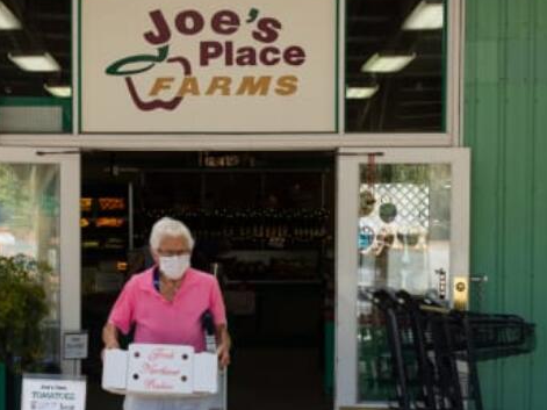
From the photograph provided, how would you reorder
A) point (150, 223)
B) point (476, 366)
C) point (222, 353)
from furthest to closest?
point (150, 223) → point (476, 366) → point (222, 353)

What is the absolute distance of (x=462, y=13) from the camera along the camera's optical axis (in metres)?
9.75

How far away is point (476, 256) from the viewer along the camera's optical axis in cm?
970

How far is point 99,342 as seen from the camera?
13997 millimetres

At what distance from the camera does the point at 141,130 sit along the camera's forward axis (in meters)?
9.66

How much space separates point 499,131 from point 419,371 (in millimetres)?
2105

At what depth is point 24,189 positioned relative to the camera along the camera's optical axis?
380 inches

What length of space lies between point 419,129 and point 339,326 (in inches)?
66.1

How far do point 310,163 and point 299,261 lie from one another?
134 centimetres

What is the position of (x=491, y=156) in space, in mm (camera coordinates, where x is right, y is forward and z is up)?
(1699, 9743, 375)

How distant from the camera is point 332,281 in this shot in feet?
42.4

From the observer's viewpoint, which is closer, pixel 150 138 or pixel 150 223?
pixel 150 138

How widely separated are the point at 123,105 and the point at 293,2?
1555 millimetres

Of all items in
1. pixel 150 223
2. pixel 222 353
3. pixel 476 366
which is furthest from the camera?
pixel 150 223

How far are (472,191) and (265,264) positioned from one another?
22.5 feet

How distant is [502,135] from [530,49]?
27.7 inches

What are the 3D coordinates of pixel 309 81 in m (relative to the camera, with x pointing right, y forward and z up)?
(0.28, 9.71, 0.97)

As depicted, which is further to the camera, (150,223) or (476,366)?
(150,223)

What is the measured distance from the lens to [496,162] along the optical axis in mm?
9744

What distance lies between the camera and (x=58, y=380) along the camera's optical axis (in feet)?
19.4

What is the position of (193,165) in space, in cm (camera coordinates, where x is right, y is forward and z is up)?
(-110, 1668, 54)

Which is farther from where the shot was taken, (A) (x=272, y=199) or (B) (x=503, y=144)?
(A) (x=272, y=199)

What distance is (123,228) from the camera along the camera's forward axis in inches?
637
